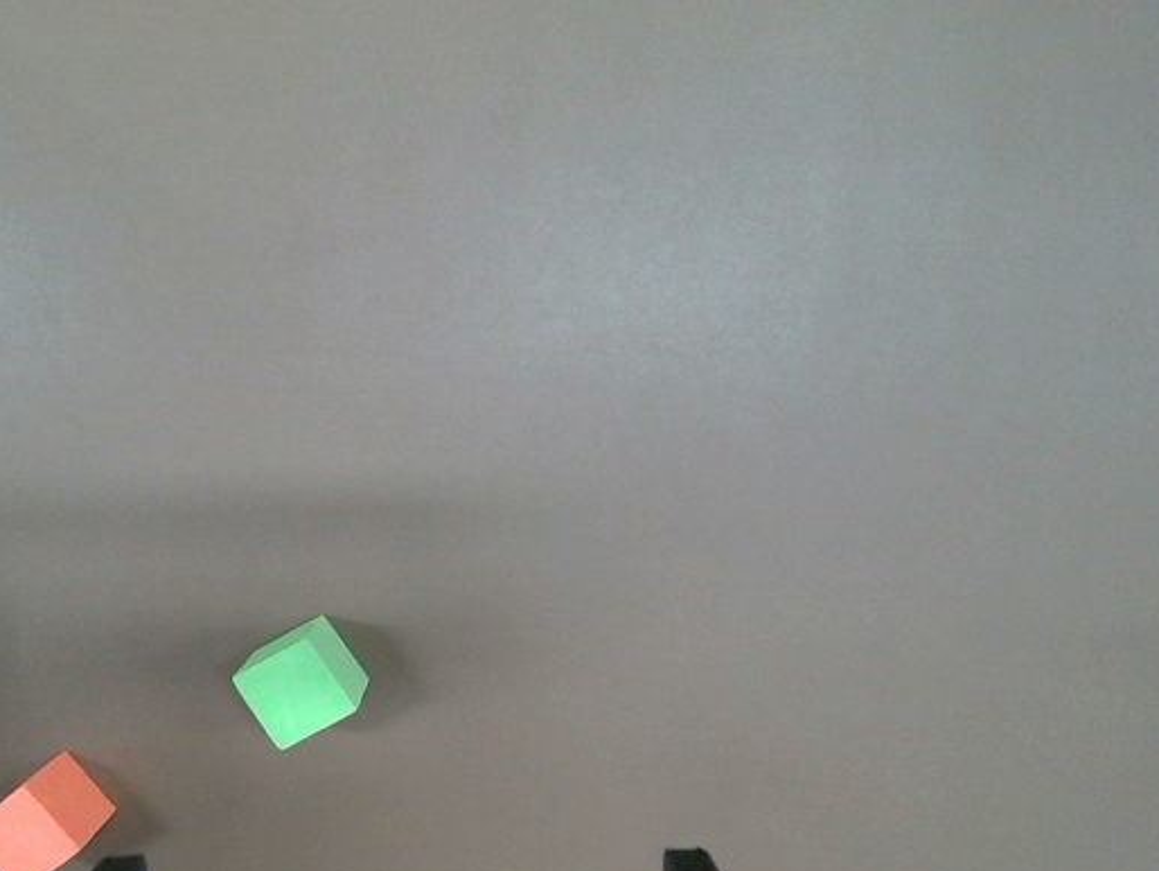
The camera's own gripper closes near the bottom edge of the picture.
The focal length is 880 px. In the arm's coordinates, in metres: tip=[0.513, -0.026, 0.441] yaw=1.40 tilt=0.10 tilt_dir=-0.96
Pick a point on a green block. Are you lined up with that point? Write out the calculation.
Green block: pixel (301, 682)
Where the gripper would land: (490, 512)
Error right in the picture ~ -0.122 m
Error up in the picture ~ -0.102 m
Picture right, in the arm's axes = (cos(yaw), sin(yaw)) = (cos(1.40), sin(1.40)) = (0.170, 0.985)
Picture up, in the arm's axes = (-sin(yaw), cos(yaw)) = (-0.985, 0.170)
Move = error right * picture right + error up * picture up = -0.122 * (0.170, 0.985) + (-0.102) * (-0.985, 0.170) = (0.080, -0.138) m
Target = tip + move = (0.513, -0.026) + (0.080, -0.138) = (0.593, -0.164) m
Distance to move = sqrt(0.080**2 + (-0.138)**2) = 0.160 m
Lined up (within 0.02 m)? 0.160 >= 0.02, so no
